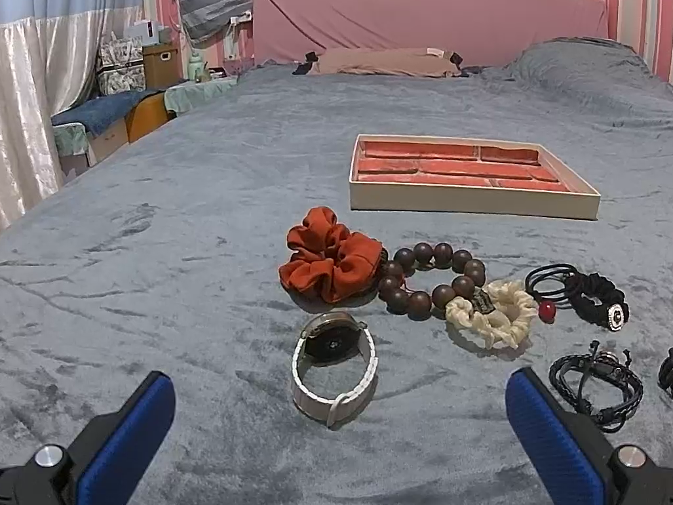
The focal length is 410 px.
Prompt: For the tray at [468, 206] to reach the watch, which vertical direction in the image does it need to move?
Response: down

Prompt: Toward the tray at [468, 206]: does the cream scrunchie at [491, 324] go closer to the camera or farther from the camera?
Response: farther

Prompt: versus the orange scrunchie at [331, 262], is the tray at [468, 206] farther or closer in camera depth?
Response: farther

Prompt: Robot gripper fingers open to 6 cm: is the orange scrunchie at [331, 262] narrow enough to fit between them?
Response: no

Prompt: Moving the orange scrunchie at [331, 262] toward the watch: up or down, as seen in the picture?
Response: down

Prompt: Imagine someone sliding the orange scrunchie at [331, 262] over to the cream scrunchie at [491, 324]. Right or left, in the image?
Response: right

